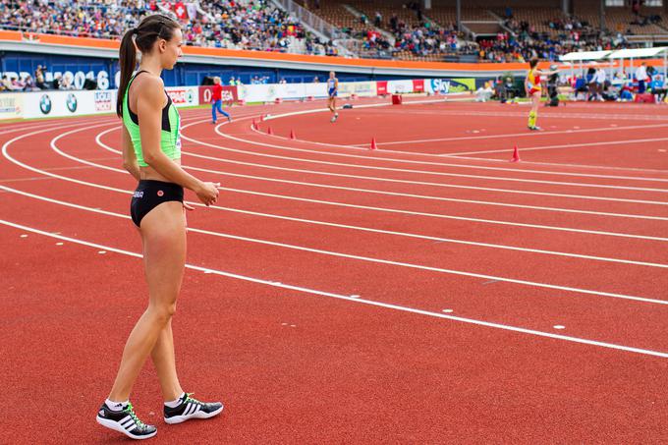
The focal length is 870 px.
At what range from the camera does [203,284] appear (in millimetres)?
7980

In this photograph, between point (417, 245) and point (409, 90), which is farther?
point (409, 90)

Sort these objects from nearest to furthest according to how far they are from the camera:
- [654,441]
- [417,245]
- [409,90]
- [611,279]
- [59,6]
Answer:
[654,441], [611,279], [417,245], [59,6], [409,90]

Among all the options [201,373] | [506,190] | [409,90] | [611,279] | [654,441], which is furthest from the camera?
[409,90]

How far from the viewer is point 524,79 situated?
5009 cm

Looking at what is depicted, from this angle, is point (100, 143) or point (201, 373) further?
point (100, 143)

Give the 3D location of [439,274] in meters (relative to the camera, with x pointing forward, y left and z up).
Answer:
(8.08, -0.98, -0.48)

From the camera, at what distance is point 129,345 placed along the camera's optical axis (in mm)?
4449

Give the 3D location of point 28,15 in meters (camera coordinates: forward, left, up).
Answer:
(47.00, 16.43, 11.17)

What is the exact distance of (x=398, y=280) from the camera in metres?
7.89

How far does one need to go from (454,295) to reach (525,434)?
9.75 ft

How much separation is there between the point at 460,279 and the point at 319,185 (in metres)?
6.99

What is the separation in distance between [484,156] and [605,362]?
45.0 feet

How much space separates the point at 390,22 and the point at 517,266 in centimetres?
6698

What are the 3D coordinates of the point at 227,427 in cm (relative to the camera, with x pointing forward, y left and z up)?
(459, 56, -108)

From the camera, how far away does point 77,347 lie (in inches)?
241

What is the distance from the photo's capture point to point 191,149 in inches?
894

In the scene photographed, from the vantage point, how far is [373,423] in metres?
4.57

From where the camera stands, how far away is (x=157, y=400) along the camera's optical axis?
198 inches

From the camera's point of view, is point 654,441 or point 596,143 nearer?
point 654,441

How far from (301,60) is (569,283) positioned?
54308 millimetres

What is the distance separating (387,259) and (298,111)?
3374 cm

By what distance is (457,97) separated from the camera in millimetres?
57062
